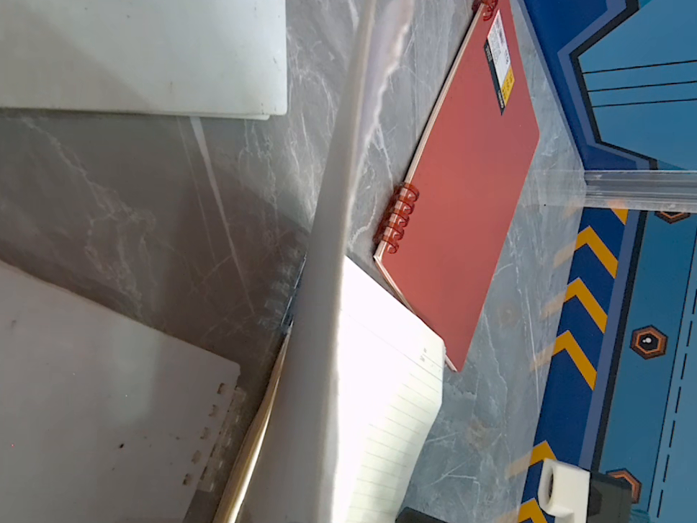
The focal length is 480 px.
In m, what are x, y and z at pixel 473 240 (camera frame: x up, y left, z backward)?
(0.016, -0.106, -0.431)

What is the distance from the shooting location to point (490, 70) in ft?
1.350

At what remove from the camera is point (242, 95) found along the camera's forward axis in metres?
0.203

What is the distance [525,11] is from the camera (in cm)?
48.8

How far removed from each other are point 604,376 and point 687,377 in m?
0.098

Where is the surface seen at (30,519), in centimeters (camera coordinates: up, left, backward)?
(-8.3, 10.9, -15.4)

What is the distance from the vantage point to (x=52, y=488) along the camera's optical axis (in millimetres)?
159

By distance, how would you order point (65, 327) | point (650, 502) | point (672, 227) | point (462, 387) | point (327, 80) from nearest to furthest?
point (65, 327) < point (327, 80) < point (462, 387) < point (650, 502) < point (672, 227)

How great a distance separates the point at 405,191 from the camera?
12.61 inches

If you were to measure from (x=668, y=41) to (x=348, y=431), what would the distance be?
0.498 meters

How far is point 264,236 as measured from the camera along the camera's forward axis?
23.2cm

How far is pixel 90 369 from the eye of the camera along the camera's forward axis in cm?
16.6

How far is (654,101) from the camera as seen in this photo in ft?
2.022

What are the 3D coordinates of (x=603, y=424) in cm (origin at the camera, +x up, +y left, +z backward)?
(-22.4, -36.7, -72.7)

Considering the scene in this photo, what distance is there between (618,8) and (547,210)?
0.673ft

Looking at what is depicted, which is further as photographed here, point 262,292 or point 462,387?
point 462,387

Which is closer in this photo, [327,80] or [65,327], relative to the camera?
[65,327]

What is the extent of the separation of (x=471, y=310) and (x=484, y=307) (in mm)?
34

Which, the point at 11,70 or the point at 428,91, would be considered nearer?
the point at 11,70

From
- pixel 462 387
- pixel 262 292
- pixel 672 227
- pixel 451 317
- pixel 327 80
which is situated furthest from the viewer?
pixel 672 227

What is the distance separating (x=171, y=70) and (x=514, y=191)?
39.4 centimetres

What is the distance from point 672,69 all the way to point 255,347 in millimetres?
564

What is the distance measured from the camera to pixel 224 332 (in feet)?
0.715
